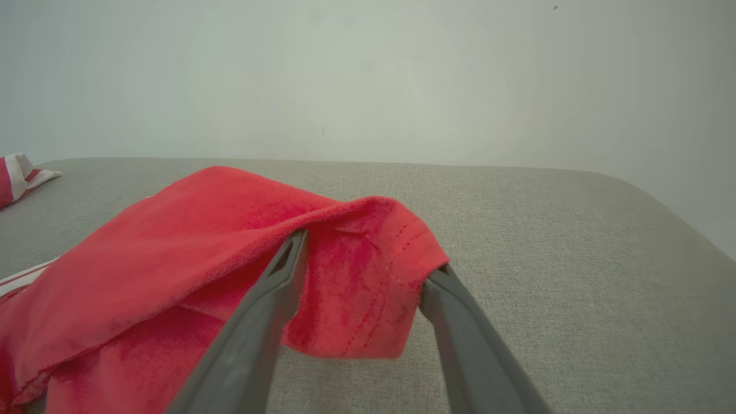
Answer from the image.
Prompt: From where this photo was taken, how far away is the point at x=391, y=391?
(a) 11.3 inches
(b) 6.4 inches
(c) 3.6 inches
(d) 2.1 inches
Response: (b) 6.4 inches

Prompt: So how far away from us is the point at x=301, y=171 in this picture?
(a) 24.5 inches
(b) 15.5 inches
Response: (b) 15.5 inches

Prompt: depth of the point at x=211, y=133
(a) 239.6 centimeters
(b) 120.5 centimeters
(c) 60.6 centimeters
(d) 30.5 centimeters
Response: (c) 60.6 centimeters

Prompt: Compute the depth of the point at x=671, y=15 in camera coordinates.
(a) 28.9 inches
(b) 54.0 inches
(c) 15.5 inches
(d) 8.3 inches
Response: (c) 15.5 inches

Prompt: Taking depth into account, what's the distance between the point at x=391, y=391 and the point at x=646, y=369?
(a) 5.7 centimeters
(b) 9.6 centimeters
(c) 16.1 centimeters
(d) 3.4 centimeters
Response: (c) 16.1 centimeters

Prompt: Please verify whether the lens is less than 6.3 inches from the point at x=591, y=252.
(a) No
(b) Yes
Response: (a) No

